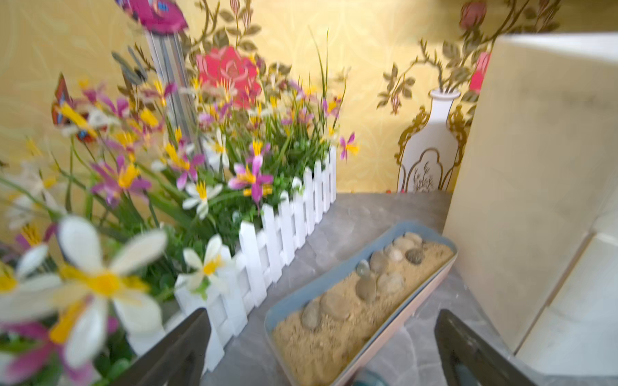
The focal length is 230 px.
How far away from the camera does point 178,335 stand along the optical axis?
0.269 ft

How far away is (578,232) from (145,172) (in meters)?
0.350

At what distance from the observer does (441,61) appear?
1.445 ft

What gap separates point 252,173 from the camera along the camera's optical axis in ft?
0.650

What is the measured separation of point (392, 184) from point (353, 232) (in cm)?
20.8

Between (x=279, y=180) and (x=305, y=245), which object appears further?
(x=305, y=245)

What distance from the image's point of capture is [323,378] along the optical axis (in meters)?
0.197

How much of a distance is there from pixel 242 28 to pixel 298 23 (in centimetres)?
10.5

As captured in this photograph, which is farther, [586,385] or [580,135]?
[586,385]

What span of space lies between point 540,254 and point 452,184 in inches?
14.98

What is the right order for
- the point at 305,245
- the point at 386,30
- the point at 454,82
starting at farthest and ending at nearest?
1. the point at 454,82
2. the point at 386,30
3. the point at 305,245

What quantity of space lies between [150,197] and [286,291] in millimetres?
201

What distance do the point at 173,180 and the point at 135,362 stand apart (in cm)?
17.0

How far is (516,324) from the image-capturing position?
0.230m

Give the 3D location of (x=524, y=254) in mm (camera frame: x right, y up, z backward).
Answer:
(214, -57, -218)

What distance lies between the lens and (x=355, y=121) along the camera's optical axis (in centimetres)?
49.7

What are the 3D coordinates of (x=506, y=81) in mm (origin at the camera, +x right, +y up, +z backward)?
(211, 112, -234)

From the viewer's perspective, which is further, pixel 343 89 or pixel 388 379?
pixel 343 89

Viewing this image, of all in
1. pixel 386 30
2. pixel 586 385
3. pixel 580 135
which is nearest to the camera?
pixel 580 135

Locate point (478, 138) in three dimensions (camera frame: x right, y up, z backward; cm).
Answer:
(21.5, 6.4, -28.1)

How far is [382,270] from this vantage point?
29.8 centimetres

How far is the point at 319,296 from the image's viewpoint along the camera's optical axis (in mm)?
275

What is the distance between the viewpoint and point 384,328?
0.224m
